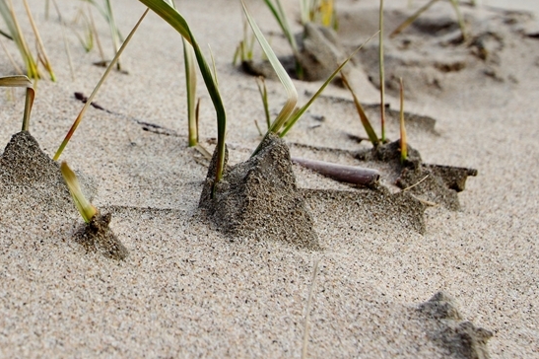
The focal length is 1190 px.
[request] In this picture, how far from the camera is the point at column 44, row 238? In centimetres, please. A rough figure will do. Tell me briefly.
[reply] Around 50 cm.
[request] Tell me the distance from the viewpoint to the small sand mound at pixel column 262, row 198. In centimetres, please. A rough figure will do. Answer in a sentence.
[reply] Its depth is about 52 cm.
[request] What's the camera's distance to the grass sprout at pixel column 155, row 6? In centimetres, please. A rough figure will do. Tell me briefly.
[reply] 49 cm from the camera.
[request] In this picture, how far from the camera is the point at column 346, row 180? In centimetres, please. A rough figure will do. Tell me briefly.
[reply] Looks like 57 cm.
